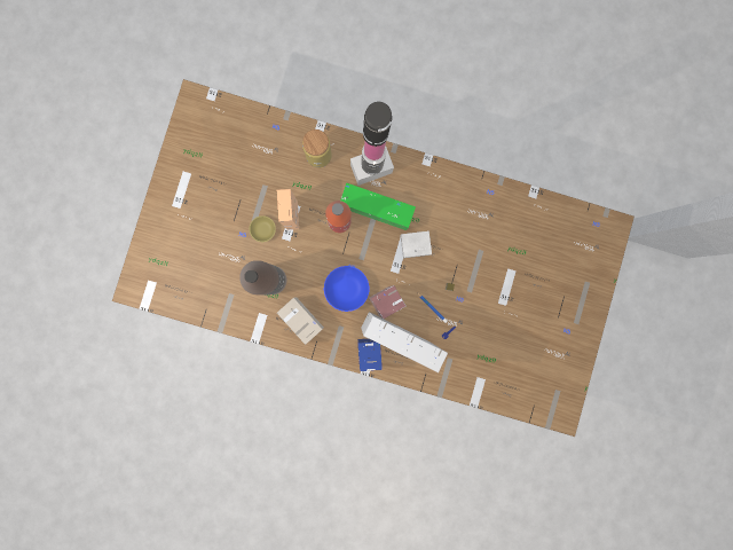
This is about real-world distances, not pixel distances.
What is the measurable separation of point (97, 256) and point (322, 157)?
130.6cm

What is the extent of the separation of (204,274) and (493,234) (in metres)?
0.893

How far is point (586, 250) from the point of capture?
147.4 centimetres

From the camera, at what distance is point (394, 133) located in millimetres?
2146

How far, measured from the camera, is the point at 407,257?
142.8 cm

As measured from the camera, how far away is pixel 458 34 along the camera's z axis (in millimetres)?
2174

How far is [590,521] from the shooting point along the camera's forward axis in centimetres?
210.5

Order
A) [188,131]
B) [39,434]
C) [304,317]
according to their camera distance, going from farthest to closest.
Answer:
[39,434], [188,131], [304,317]

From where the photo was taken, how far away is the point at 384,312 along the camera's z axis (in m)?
1.255

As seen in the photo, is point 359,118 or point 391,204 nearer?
point 391,204

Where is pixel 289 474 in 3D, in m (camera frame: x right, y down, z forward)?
(-0.339, 0.875, 2.070)

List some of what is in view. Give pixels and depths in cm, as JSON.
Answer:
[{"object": "box", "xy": [369, 355], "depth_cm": 132.3}, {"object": "bowl", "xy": [346, 288], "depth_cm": 144.1}, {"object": "jar", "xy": [377, 124], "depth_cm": 100.6}]

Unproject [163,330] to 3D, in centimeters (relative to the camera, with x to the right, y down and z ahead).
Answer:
(-89.3, 24.4, 207.7)

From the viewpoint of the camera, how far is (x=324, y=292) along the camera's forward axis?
4.610 ft

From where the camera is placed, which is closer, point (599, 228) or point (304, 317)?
point (304, 317)

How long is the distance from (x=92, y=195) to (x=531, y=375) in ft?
6.402

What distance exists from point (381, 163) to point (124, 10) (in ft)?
5.444

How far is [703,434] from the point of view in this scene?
213.7cm
